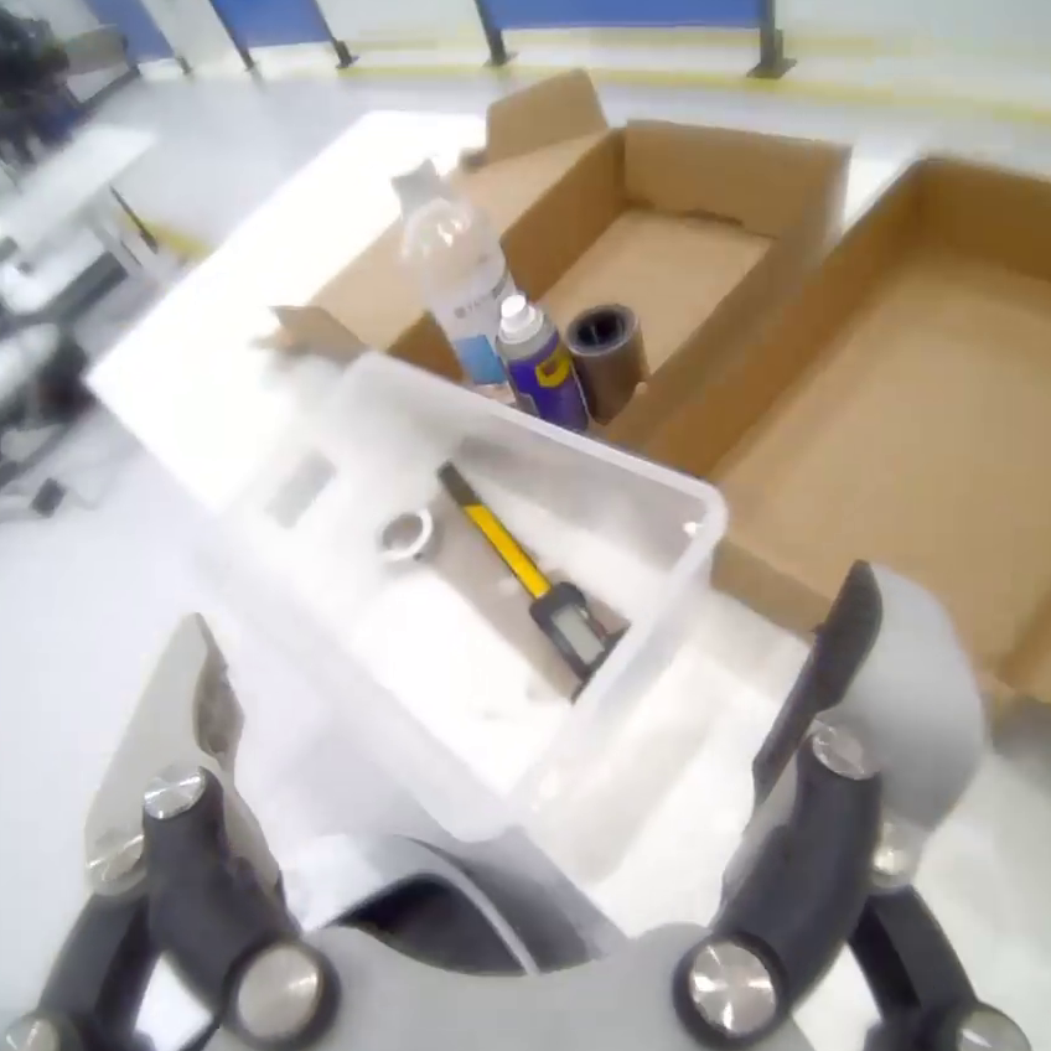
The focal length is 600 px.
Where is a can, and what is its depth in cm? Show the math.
Pixel: (539, 364)
Edge pixels: (510, 376), (569, 354)
Size in pixels = √((569 − 510)² + (376 − 354)²) = 63 px
True size ≈ 4.2 cm
Distance from the camera = focal length × true size / size in pixels = 600 × 4.2 / 63 = 40.0 cm
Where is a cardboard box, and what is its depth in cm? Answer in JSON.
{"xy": [666, 218], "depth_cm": 53.9}
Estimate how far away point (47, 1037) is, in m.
0.064
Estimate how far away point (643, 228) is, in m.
0.543
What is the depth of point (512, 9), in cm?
260.3
